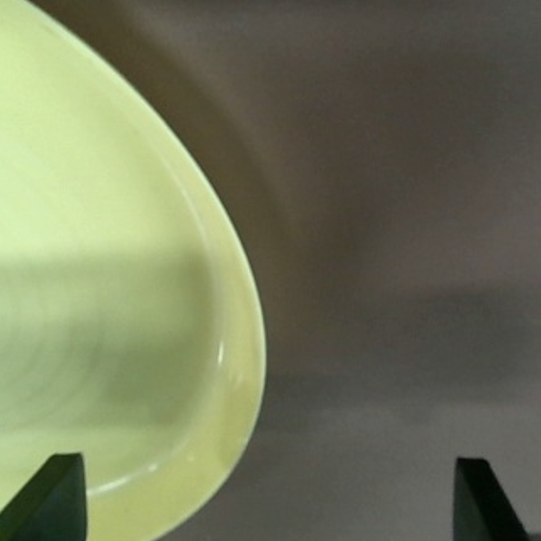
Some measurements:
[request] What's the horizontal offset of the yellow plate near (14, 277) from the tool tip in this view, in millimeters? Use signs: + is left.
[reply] +63
